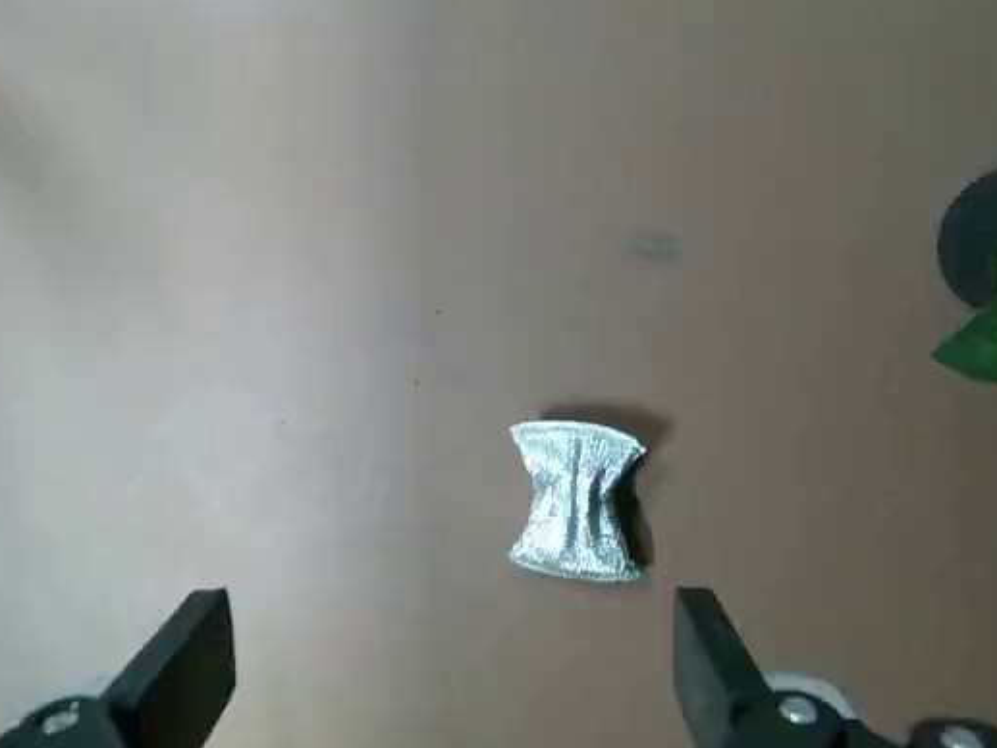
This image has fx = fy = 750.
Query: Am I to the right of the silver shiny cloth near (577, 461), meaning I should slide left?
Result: No.
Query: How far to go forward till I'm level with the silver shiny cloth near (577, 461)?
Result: Around 361 mm forward.
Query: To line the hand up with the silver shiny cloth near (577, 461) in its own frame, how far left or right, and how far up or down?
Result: Move 61 mm right and 76 mm down.
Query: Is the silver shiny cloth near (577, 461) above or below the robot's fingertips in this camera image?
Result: The silver shiny cloth near (577, 461) appears above the robot's fingertips in the camera image.
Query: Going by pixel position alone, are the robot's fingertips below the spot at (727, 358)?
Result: Yes.
